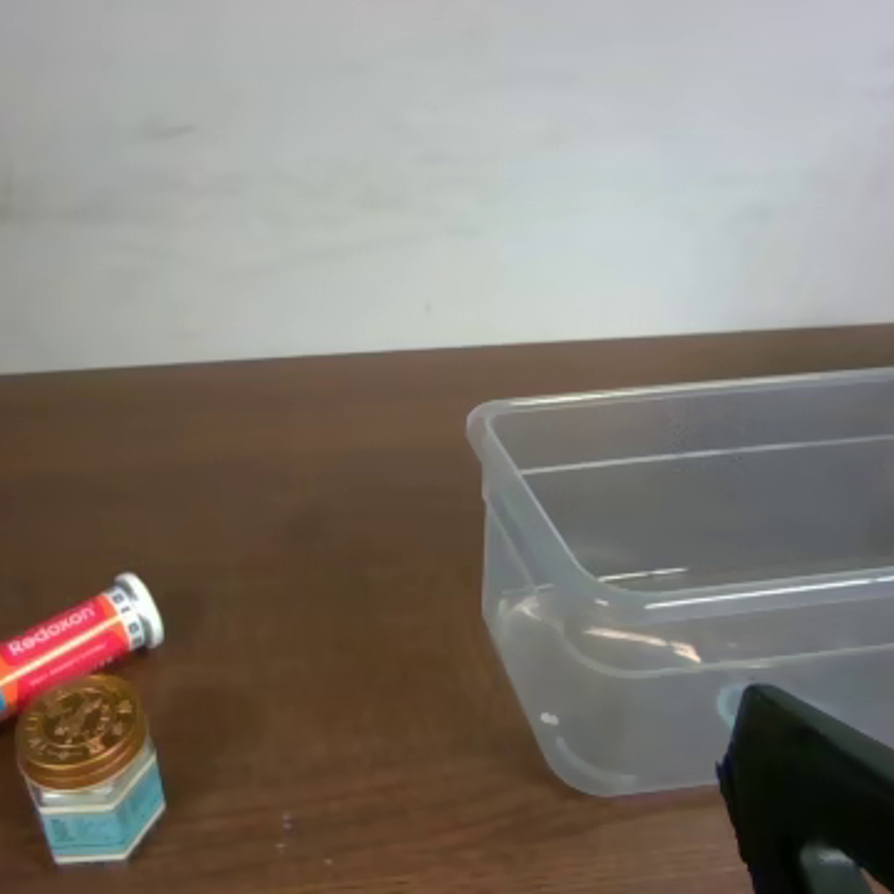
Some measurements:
How far above or below the gripper's pointing line does the jar near (90, 758) sit in the in-hand camera? Round it.

12 centimetres down

Check: the container near (741, 403) lies to the left of the end effector?

nope

What's the left-right separation from the fingertips to the jar near (90, 758)? Round it.

8 centimetres to the left

What's the distance from the claw tips to the tube near (33, 656)? Round it.

25 centimetres

Determine the axial distance between the fingertips and the container near (741, 403). Round it.

25 centimetres

